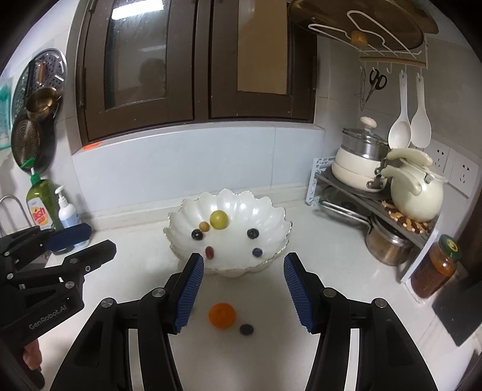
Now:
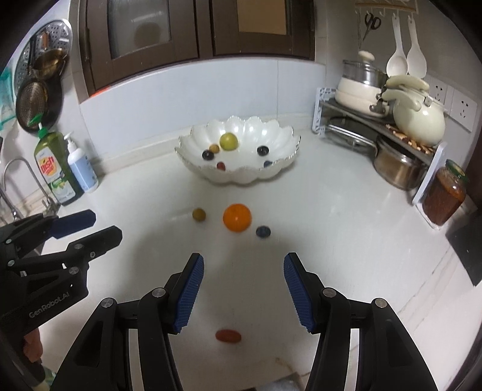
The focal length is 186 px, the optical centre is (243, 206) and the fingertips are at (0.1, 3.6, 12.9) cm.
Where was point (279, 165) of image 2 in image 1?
[269, 255]
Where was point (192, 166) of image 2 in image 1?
[179, 253]
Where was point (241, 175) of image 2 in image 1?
[228, 273]
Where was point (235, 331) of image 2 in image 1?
out of view
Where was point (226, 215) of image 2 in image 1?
[211, 313]
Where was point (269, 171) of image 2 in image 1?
[258, 267]
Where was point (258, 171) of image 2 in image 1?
[247, 268]
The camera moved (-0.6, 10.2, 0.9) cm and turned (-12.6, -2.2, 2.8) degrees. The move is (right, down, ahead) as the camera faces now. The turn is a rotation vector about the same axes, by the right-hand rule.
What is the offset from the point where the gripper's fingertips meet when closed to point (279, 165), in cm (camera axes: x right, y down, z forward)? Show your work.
Match in image 1: (269, 255)
Lens distortion: too large to triangulate
Depth ≈ 33.0 cm
Right of the camera ≈ 6.5 cm
Down from the camera ≈ -7.6 cm
Offset = (right, down, depth) − fingertips = (6.5, -7.6, 33.0) − (0.1, 3.6, 12.9) = (6.4, -11.2, 20.1) cm
Between the fingers? no
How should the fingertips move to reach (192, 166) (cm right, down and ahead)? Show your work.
Match in image 1: (179, 253)
Lens distortion: too large to triangulate
Depth ≈ 33.9 cm
Right of the camera ≈ -9.9 cm
Down from the camera ≈ -7.7 cm
Offset = (right, down, depth) − fingertips = (-9.9, -7.7, 33.9) − (0.1, 3.6, 12.9) = (-10.0, -11.3, 21.0) cm
Between the fingers? no
